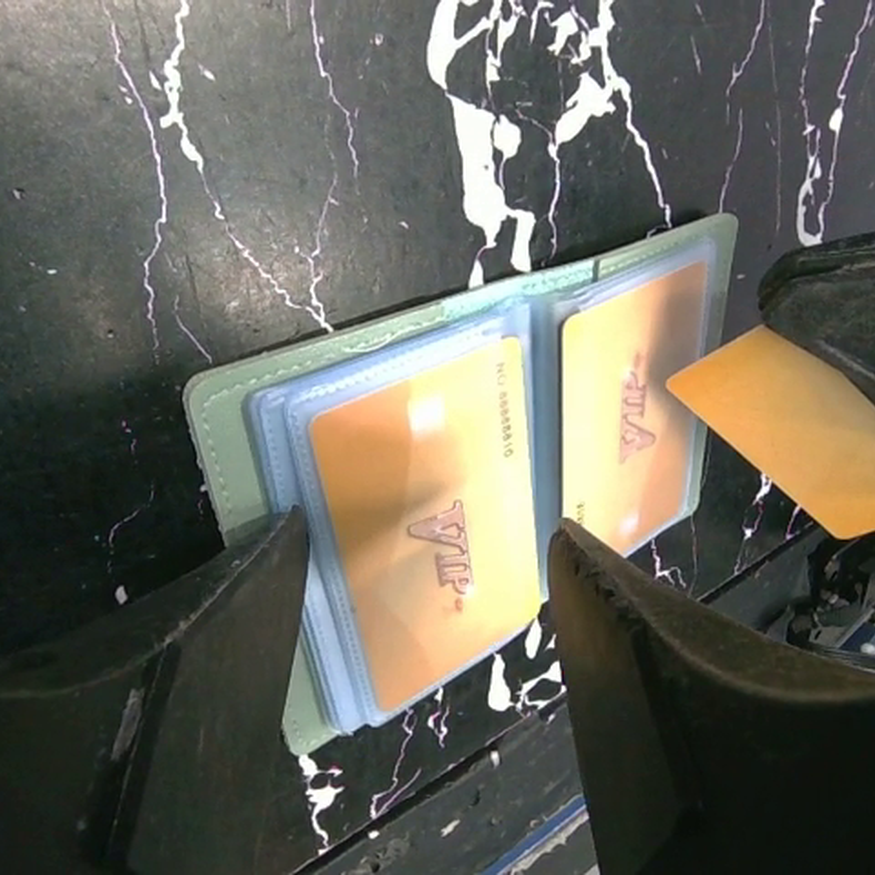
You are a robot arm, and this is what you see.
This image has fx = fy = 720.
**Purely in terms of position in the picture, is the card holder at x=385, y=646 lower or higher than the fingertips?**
In the picture, the card holder at x=385, y=646 appears lower than the fingertips.

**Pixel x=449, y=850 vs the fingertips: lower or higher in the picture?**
In the picture, pixel x=449, y=850 appears lower than the fingertips.

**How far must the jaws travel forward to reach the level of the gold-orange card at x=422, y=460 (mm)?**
19 mm or so.

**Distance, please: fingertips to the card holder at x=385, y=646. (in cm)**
My estimate: 4.0 cm.

